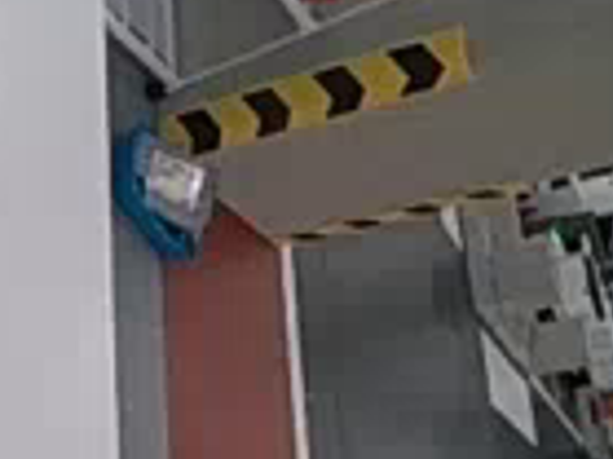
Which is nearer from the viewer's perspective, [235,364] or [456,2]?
[456,2]

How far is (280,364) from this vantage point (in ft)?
10.576

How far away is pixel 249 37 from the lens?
2.519 meters

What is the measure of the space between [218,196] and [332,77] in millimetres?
603

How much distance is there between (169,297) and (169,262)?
98 mm

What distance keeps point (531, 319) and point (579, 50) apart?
6.090 m

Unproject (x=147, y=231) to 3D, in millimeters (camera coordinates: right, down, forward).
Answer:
(-391, 6, 2315)

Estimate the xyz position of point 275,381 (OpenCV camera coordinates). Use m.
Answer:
(-0.109, 0.505, 3.153)

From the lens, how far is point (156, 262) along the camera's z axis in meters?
2.508

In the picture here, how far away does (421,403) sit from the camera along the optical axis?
4946 mm

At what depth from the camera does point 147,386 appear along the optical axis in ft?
7.665

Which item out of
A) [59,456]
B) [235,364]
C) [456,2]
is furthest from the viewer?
[235,364]

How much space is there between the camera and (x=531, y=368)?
8.332 meters

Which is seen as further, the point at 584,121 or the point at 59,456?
the point at 584,121

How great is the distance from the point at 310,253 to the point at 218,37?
1.402 m

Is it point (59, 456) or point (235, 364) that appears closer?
point (59, 456)

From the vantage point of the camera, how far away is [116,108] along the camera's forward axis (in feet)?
7.722

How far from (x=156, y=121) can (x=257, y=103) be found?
281 mm

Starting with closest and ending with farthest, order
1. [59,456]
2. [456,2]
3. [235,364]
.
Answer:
[59,456] < [456,2] < [235,364]

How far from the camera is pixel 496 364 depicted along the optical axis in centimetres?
725.7

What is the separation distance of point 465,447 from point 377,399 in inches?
64.85

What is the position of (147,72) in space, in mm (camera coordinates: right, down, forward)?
(-412, -398, 2462)

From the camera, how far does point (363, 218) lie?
9.941 ft
